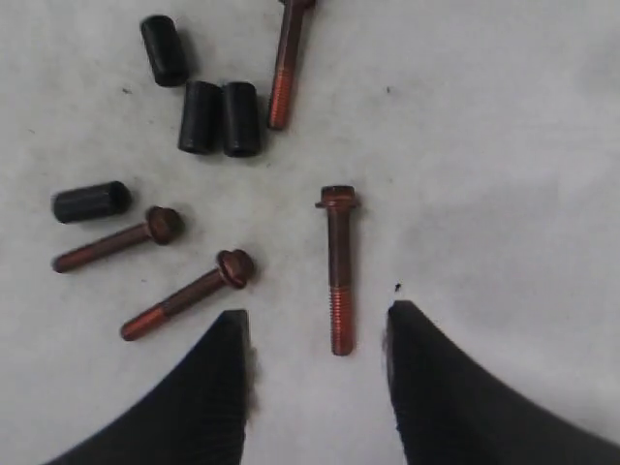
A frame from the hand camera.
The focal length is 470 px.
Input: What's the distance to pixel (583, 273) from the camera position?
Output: Roughly 0.189 meters.
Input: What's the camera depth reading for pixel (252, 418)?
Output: Approximately 0.214 meters.
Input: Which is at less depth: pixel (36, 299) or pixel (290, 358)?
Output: Pixel (290, 358) is the nearer one.
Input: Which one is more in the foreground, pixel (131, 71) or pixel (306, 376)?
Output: Pixel (306, 376) is nearer the lens.
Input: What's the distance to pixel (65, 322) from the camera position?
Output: I'd estimate 0.241 meters.
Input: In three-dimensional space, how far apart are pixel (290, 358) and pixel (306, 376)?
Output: 0.010 meters or so.
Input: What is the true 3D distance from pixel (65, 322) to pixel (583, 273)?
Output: It comes to 0.240 meters.
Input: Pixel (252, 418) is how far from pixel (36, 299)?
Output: Around 0.129 meters.
